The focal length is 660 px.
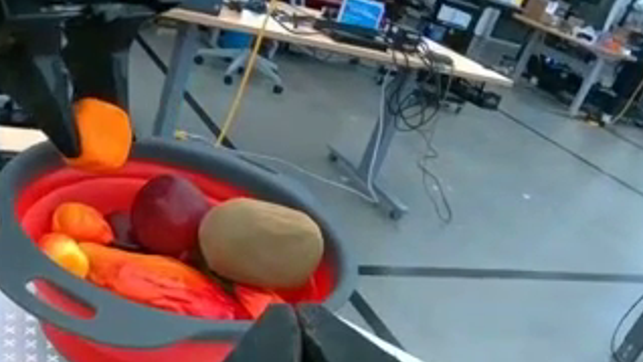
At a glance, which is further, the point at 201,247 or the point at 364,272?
the point at 364,272

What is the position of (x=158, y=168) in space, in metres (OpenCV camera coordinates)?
(-0.110, -0.008, 0.431)

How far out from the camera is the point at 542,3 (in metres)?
5.963

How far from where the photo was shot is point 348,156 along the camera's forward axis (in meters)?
3.992

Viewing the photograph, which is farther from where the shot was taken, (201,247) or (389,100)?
(389,100)

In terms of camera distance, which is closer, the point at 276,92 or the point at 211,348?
the point at 211,348

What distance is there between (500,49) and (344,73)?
1.538 m

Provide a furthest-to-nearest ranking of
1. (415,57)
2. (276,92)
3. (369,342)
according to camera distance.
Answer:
(276,92)
(415,57)
(369,342)

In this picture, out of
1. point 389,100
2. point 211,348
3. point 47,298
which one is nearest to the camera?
point 47,298

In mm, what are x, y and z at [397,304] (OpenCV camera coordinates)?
(289, 488, 2626)

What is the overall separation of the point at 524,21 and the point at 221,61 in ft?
8.772

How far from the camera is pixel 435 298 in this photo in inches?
109.84

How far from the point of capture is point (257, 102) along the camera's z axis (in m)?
4.401

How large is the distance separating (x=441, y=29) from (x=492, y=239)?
2462mm

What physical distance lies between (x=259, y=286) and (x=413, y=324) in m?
2.266

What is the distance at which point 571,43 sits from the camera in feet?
19.930

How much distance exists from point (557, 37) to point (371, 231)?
3.826 meters

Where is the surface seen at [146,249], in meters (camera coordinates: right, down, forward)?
(-0.102, 0.040, 0.370)

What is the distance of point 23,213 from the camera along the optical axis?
33.5cm

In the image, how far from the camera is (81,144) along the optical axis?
0.350 metres

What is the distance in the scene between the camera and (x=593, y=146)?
597.3 centimetres

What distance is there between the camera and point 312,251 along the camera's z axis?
36.4cm

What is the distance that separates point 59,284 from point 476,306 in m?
2.724
